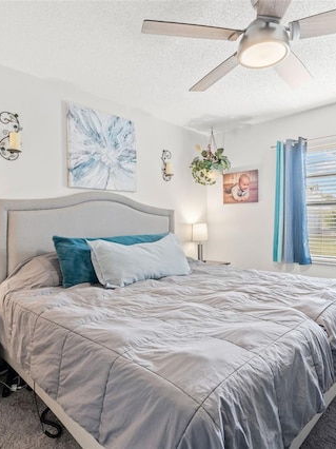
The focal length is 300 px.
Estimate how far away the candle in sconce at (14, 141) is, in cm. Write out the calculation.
Opposite edges: (14, 131), (14, 151)
Actual size ≈ 16.2 cm
Size in the image = 151 - 131 = 20 px
Distance = focal length · actual size / size in the image = 300 · 16.2 / 20 = 243.0 cm
